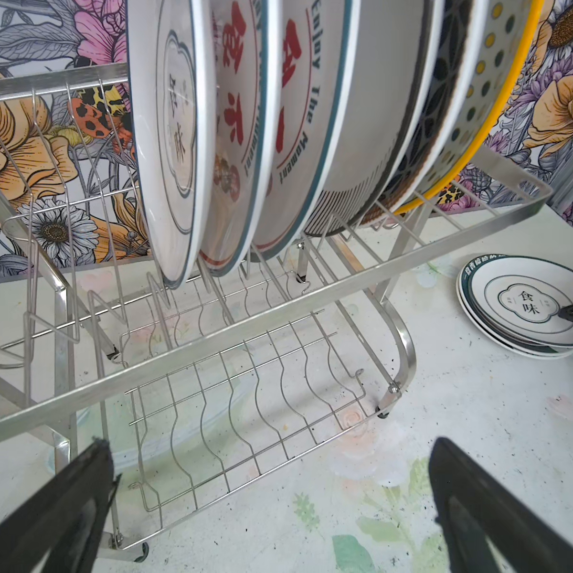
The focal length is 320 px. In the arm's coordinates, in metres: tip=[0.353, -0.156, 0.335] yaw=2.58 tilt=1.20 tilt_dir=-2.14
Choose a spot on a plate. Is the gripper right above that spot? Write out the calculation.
Plate: pixel (171, 58)
Where the gripper would land: (263, 552)
Error right in the image ~ -0.052 m
Error up in the image ~ 0.168 m
Image right, in the arm's axes = (cos(yaw), sin(yaw)) = (cos(2.58), sin(2.58)) = (-0.846, 0.533)
Image up, in the arm's axes = (-sin(yaw), cos(yaw)) = (-0.533, -0.846)
Move = error right * image right + error up * image up = -0.052 * (-0.846, 0.533) + 0.168 * (-0.533, -0.846) = (-0.046, -0.170) m
Target = tip + move = (0.353, -0.156) + (-0.046, -0.170) = (0.307, -0.326) m
Distance to move = sqrt((-0.046)**2 + (-0.170)**2) = 0.176 m
Lined up (within 0.02 m)? 0.176 >= 0.02, so no
